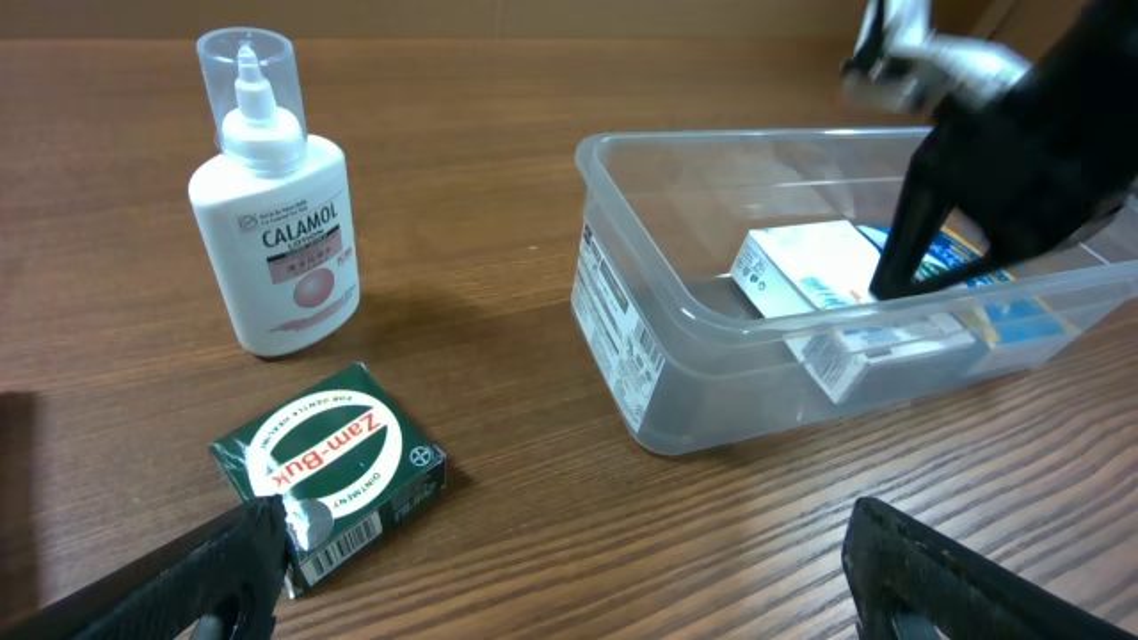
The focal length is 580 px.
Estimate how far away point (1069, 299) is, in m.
0.279
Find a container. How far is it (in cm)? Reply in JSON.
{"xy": [713, 384], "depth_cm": 22.4}
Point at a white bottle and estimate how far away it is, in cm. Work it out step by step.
Location: (271, 203)
Edge pixels: (194, 211), (344, 161)
Span in pixels = sqrt((344 - 194)^2 + (211 - 161)^2) = 158 px
Actual span: about 5.9 cm
Depth = focal length * actual span / span in pixels = 580 * 5.9 / 158 = 21.7 cm
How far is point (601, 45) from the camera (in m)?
0.629
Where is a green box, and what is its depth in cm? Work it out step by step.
Location: (333, 452)
Edge pixels: (296, 397), (374, 537)
Span in pixels = sqrt((374 - 296)^2 + (537 - 397)^2) = 160 px
Actual span: about 6.3 cm
Depth = focal length * actual span / span in pixels = 580 * 6.3 / 160 = 22.8 cm
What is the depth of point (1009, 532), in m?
0.270
